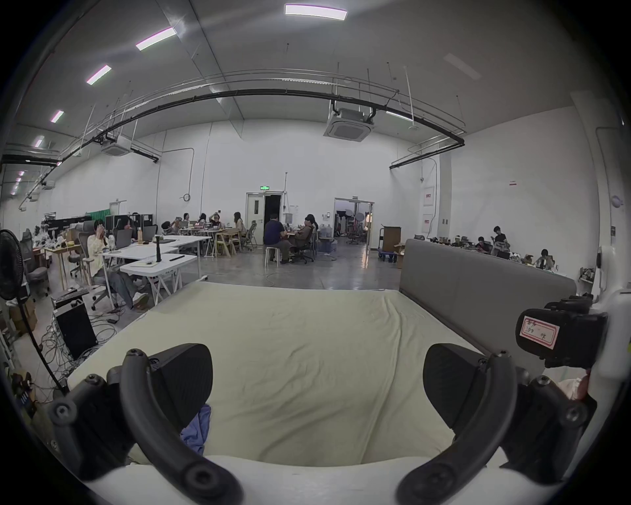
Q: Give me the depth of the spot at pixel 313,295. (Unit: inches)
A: 58.8in
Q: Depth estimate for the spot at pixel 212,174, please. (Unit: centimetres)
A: 623.0cm
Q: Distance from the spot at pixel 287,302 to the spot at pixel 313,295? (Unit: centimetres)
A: 25.8cm
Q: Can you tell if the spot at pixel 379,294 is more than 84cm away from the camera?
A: yes
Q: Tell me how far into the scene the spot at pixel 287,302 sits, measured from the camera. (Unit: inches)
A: 52.1in
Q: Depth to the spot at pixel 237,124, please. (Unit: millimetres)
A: 5422mm
